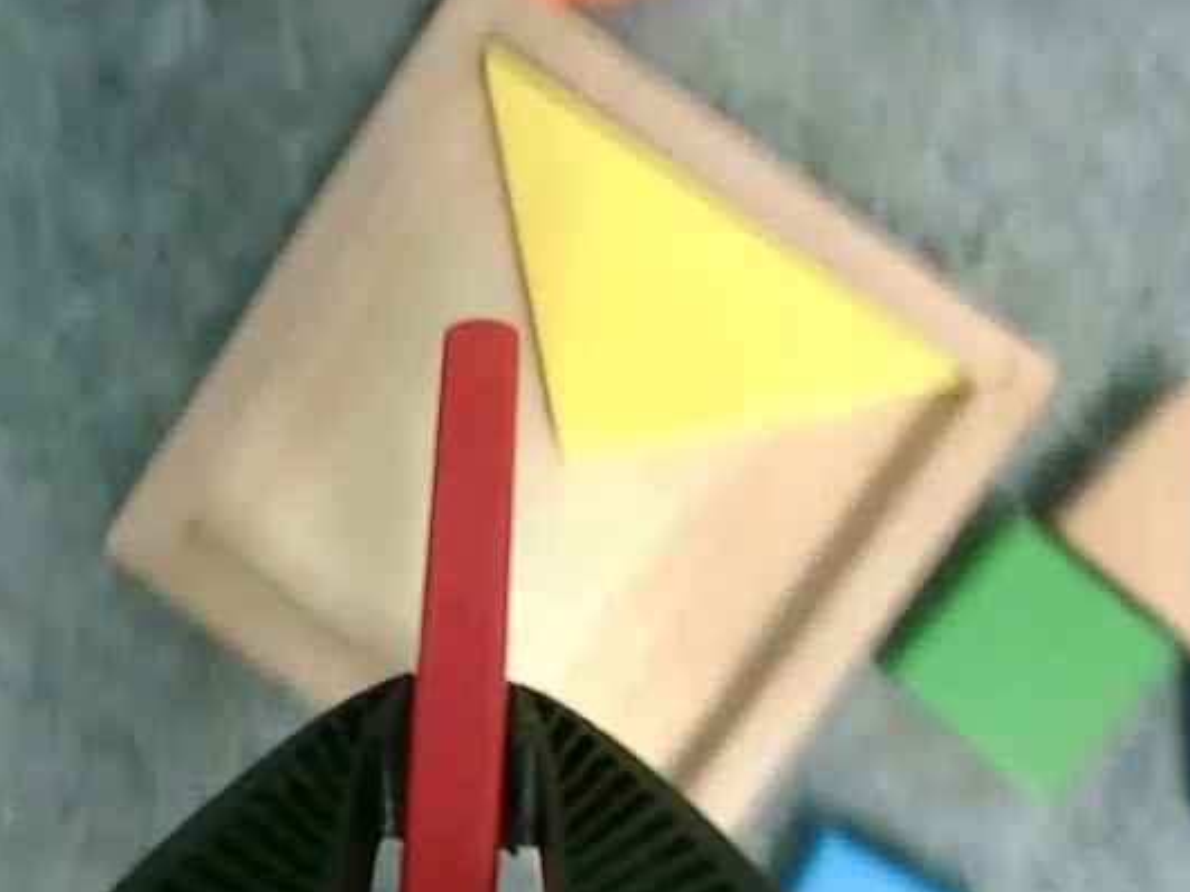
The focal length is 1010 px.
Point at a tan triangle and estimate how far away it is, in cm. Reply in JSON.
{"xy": [1137, 514], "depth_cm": 17.2}
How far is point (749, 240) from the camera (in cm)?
17.4
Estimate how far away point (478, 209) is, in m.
0.182
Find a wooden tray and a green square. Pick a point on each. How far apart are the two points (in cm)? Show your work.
Wooden tray: at (700, 592), depth ≈ 18.5 cm
Green square: at (1027, 653), depth ≈ 17.4 cm
Gap across the image ≈ 5.5 cm
Depth gap = 18.5 - 17.4 = 1.1 cm
Distance = √(gap across the image² + depth gap²) = √(5.5² + 1.1²) = 5.6 cm
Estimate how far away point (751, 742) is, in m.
0.179
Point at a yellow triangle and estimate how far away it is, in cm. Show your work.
Location: (684, 328)
Edge pixels: (561, 445), (727, 206)
Apparent span = √((727 - 561)² + (445 - 206)²) = 291 px
Actual span ≈ 5.0 cm
Depth = focal length × actual span / apparent span = 1010 × 5.0 / 291 = 17.4 cm
